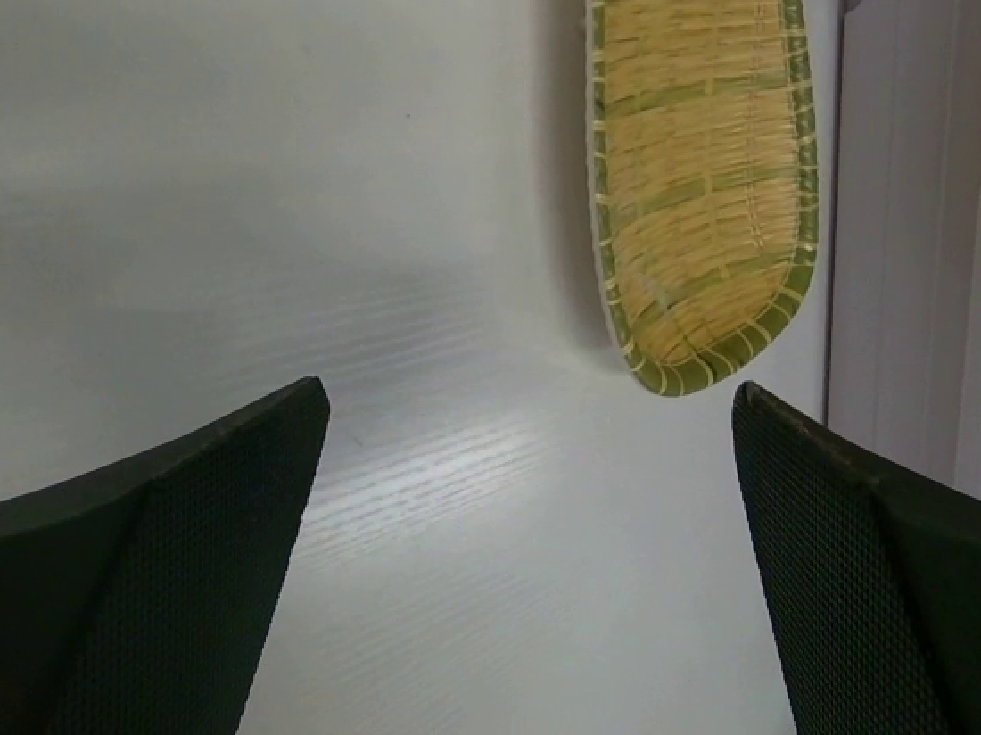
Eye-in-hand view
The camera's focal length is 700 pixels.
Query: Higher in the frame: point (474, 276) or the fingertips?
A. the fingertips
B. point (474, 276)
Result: B.
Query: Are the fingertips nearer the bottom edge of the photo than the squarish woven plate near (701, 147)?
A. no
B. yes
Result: B.
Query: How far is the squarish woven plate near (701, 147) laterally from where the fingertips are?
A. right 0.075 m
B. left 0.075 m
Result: A.
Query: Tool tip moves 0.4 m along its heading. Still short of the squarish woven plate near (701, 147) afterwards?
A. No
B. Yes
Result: A.
